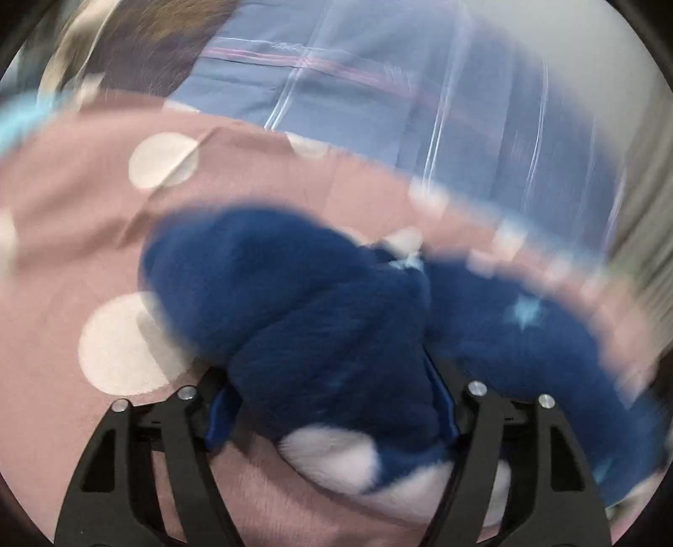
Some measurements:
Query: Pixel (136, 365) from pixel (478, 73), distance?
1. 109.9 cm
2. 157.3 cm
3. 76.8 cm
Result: 3
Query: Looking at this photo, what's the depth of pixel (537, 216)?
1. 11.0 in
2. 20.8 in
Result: 2
